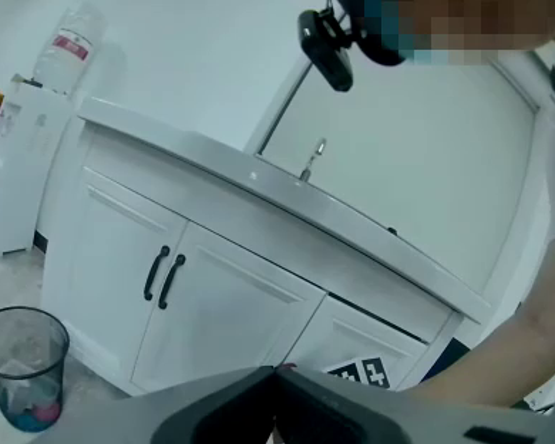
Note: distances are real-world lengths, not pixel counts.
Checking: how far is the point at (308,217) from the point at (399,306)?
About 26.5 centimetres.
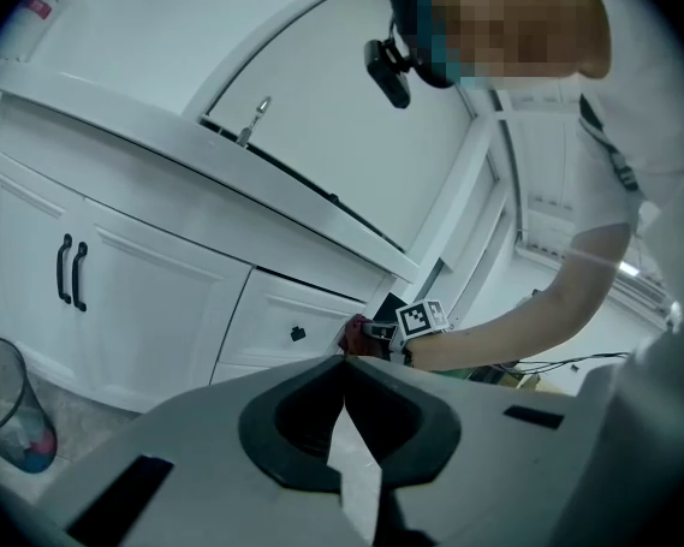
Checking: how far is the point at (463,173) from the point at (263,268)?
About 171.1 centimetres.
